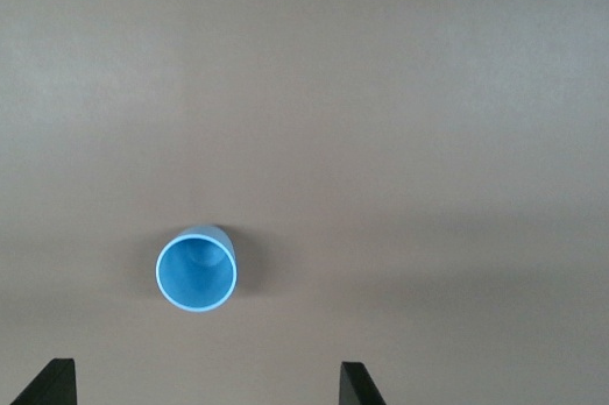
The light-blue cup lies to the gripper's left.
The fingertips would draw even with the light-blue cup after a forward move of 14 inches.
